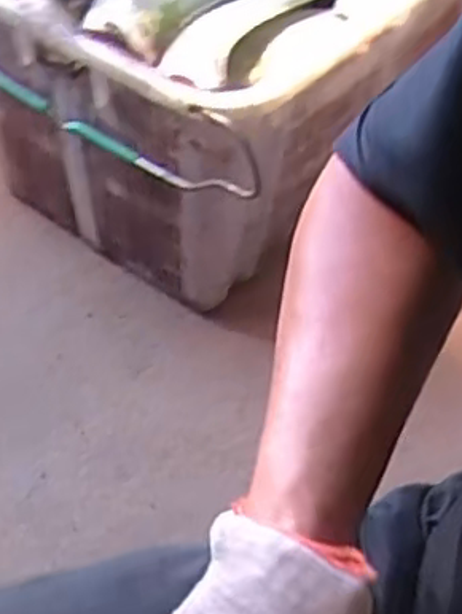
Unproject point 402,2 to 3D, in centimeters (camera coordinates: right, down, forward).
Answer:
(20.8, -37.2, 111.9)

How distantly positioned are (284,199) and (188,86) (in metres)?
0.258

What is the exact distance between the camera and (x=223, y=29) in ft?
3.242

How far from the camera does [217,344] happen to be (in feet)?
3.872

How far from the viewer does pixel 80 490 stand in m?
1.002

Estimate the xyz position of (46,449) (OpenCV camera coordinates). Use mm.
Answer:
(-215, 167, 1037)

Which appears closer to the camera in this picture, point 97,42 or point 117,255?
point 97,42

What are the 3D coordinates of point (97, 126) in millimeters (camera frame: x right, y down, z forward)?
(-153, -207, 1023)

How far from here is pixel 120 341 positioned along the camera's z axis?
1.168m

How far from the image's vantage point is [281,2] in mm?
1044

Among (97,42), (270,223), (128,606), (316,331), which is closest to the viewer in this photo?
(316,331)

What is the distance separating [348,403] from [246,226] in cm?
74.2

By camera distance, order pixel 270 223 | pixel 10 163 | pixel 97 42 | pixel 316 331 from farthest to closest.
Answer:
pixel 10 163 → pixel 270 223 → pixel 97 42 → pixel 316 331

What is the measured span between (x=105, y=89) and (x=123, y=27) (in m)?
0.069

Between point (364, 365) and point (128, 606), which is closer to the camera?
point (364, 365)

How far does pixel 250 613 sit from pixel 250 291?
89.1 cm

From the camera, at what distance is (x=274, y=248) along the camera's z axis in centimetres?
116.8

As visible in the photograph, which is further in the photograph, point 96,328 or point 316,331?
point 96,328

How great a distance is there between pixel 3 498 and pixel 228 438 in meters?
0.268

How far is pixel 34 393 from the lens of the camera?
3.599 feet

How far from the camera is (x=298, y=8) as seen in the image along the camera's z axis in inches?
41.23

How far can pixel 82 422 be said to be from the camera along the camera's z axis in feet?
3.487

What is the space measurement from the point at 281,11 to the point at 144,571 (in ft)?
2.419
